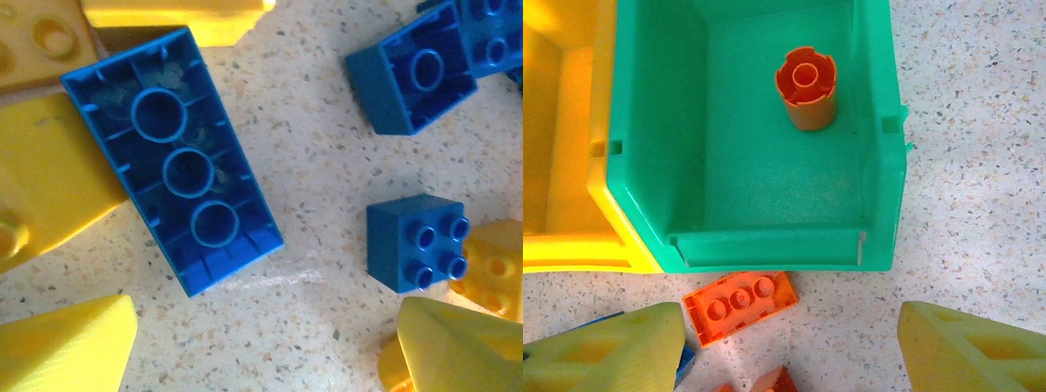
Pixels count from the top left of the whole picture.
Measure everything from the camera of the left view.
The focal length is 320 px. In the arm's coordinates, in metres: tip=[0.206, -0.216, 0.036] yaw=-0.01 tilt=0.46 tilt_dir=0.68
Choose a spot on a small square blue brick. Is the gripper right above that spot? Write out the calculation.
Small square blue brick: at (416, 241)
Where the gripper would land: (240, 274)
Offset right in the picture: about 0.059 m
Offset up in the picture: about 0.014 m
Picture right, in the arm's axes = (cos(yaw), sin(yaw)) = (cos(-0.01), sin(-0.01)) = (1.000, -0.010)
Picture up, in the arm's axes = (-sin(yaw), cos(yaw)) = (0.010, 1.000)
Move = offset right * picture right + offset up * picture up = 0.059 * (1.000, -0.010) + 0.014 * (0.010, 1.000) = (0.059, 0.013) m
Target = tip + move = (0.206, -0.216) + (0.059, 0.013) = (0.265, -0.203) m
Distance to move = sqrt(0.059^2 + 0.013^2) = 0.060 m
Lined up (within 0.02 m)? 0.060 >= 0.02, so no
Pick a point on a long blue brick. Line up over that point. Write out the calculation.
Long blue brick: at (175, 163)
Where the gripper would land: (240, 274)
Offset right in the picture: about -0.023 m
Offset up in the picture: about 0.044 m
Picture right, in the arm's axes = (cos(yaw), sin(yaw)) = (cos(-0.01), sin(-0.01)) = (1.000, -0.010)
Picture up, in the arm's axes = (-sin(yaw), cos(yaw)) = (0.010, 1.000)
Move = offset right * picture right + offset up * picture up = -0.023 * (1.000, -0.010) + 0.044 * (0.010, 1.000) = (-0.023, 0.044) m
Target = tip + move = (0.206, -0.216) + (-0.023, 0.044) = (0.183, -0.172) m
Distance to move = sqrt((-0.023)^2 + 0.044^2) = 0.050 m
Already lined up (within 0.02 m)? 0.050 >= 0.02, so no
